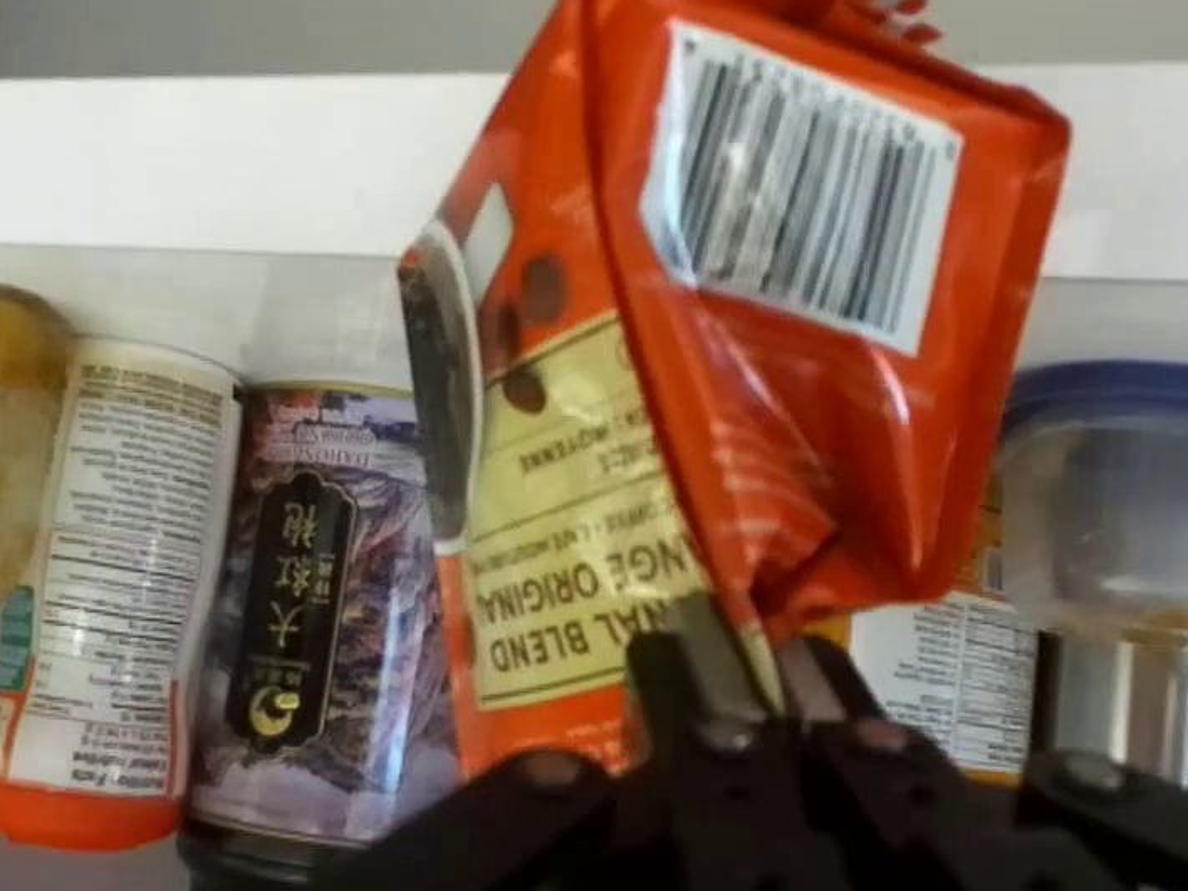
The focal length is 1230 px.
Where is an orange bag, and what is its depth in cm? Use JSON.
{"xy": [722, 265], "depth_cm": 15.0}
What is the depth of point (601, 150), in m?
0.149
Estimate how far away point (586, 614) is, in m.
0.168
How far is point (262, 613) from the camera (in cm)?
36.6
